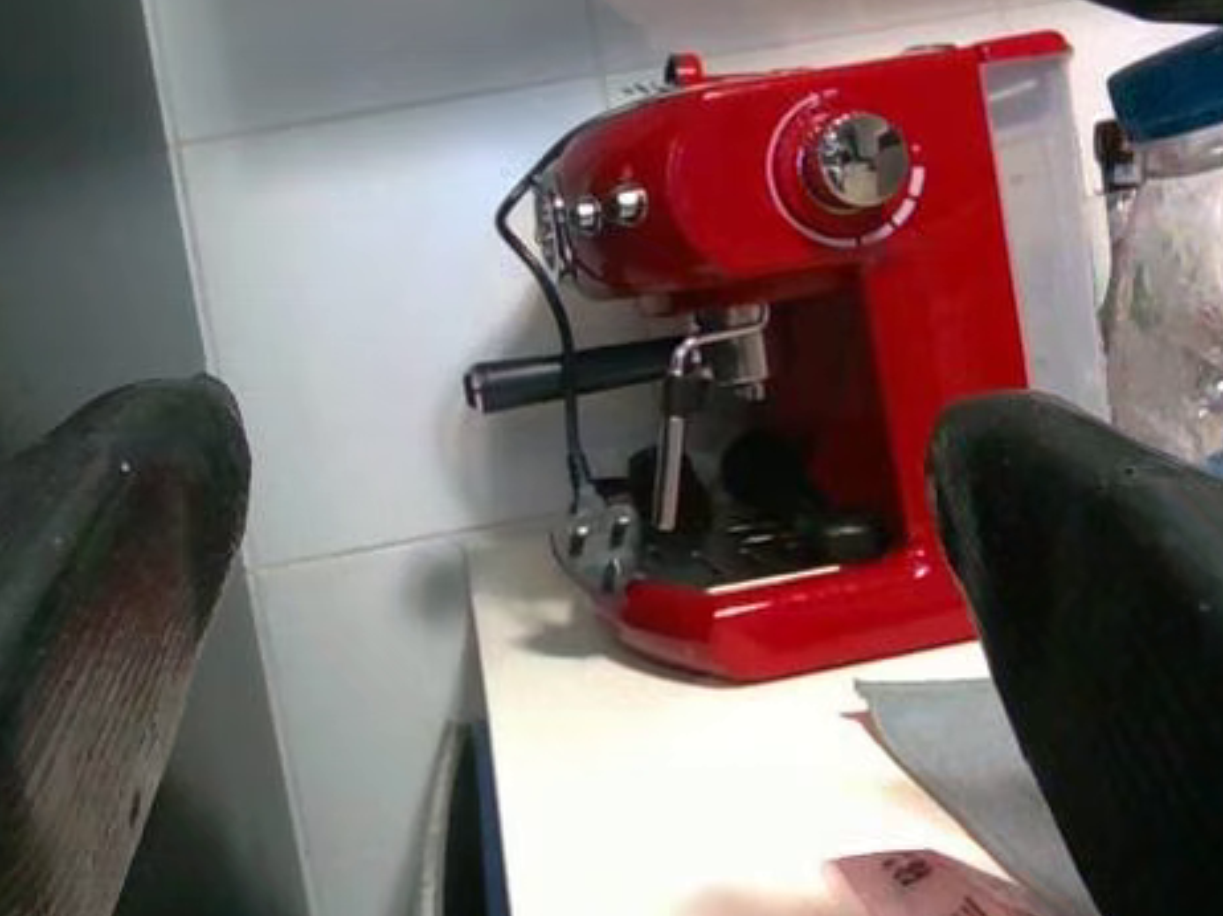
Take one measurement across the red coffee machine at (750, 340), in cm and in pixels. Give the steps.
Physical span ≈ 27.4 cm
Opposite edges: (711, 673), (783, 71)
Apparent span = sqrt((783 - 711)^2 + (673 - 71)^2) = 606 px
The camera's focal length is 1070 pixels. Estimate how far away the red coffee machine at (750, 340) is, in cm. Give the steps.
Depth = focal length * physical span / apparent span = 1070 * 27.4 / 606 = 48.4 cm
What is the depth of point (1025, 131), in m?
0.499
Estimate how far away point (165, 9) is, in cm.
67.4
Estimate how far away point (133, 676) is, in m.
0.074
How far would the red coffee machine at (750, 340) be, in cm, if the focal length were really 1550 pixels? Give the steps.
Depth = focal length * physical span / apparent span = 1550 * 27.4 / 606 = 70.1 cm
